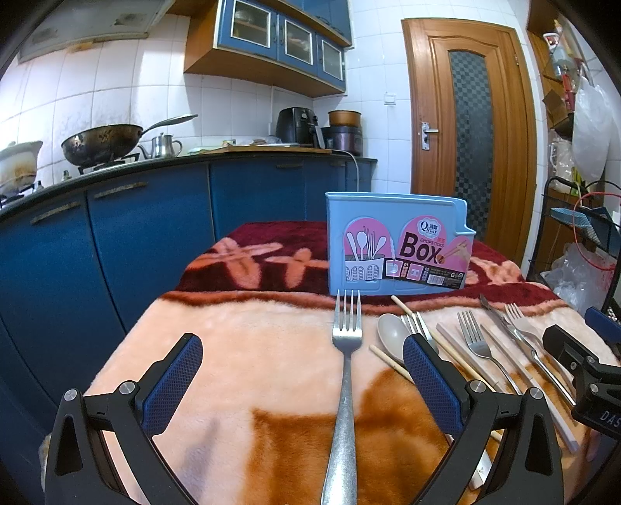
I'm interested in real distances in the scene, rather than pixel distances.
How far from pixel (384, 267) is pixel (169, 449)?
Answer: 10.0 inches
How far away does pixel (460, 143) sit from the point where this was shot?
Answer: 42.1 inches
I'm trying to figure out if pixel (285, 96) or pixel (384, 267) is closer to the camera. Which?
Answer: pixel (384, 267)
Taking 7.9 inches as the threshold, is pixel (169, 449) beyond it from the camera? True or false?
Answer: false
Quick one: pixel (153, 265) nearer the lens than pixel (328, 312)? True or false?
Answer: false
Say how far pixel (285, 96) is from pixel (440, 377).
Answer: 70.0 inches
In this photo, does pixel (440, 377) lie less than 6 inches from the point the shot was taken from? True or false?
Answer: true
